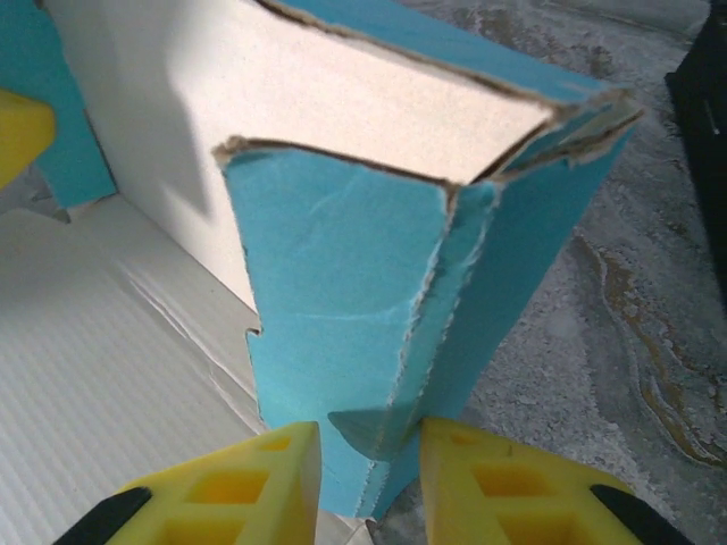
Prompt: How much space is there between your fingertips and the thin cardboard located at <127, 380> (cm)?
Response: 12.2 cm.

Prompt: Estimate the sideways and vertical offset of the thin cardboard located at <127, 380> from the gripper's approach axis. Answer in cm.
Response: Left by 9.3 cm, then down by 4.0 cm.

